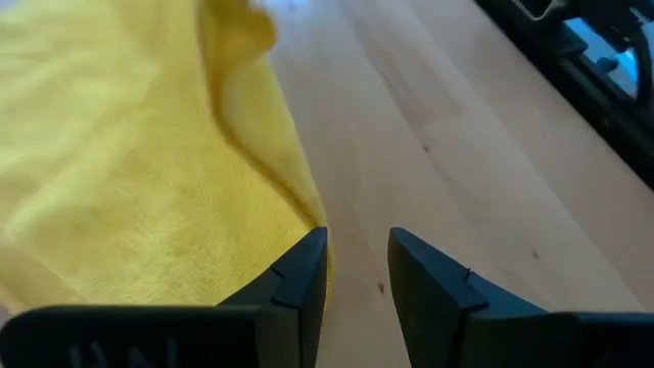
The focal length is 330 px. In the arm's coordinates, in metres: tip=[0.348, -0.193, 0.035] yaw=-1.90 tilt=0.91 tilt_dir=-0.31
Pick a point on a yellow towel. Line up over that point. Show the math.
Yellow towel: at (159, 200)
Going straight down, the gripper lands at: (356, 280)
Error right in the picture ~ -0.095 m
Error up in the picture ~ 0.039 m
Picture right, in the arm's axes = (cos(yaw), sin(yaw)) = (cos(-1.90), sin(-1.90)) = (-0.323, -0.946)
Picture up, in the arm's axes = (-sin(yaw), cos(yaw)) = (0.946, -0.323)
Move = error right * picture right + error up * picture up = -0.095 * (-0.323, -0.946) + 0.039 * (0.946, -0.323) = (0.068, 0.077) m
Target = tip + move = (0.348, -0.193) + (0.068, 0.077) = (0.416, -0.116) m
Length of the move = sqrt(0.068**2 + 0.077**2) = 0.103 m
Lined up to begin with (within 0.02 m)? 0.103 >= 0.02, so no
